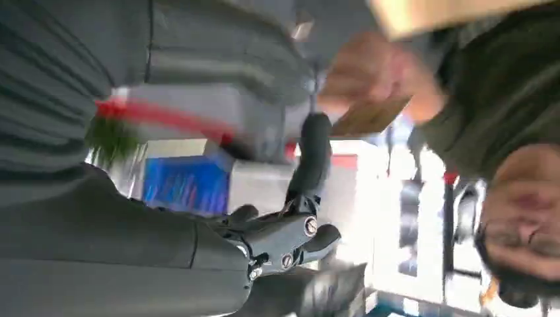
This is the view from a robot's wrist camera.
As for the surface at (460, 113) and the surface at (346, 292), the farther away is the surface at (346, 292).
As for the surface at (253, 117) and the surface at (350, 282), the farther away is the surface at (350, 282).
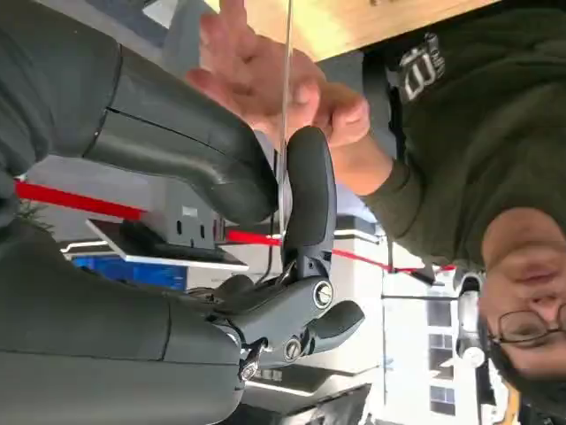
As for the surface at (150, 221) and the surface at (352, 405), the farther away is the surface at (352, 405).
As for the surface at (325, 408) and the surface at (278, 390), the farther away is the surface at (278, 390).
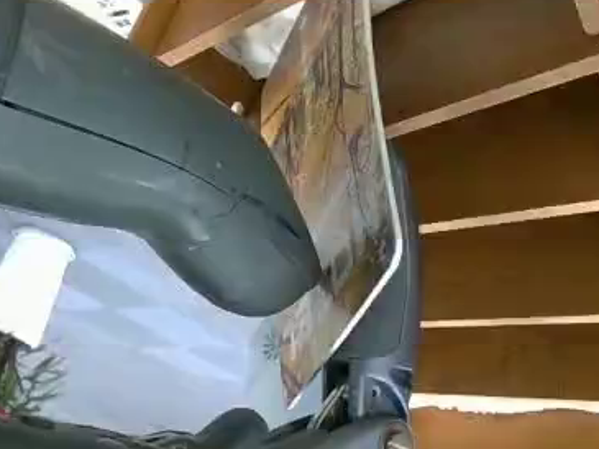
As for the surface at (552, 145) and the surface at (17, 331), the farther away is the surface at (17, 331).
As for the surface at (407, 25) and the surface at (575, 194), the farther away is the surface at (407, 25).
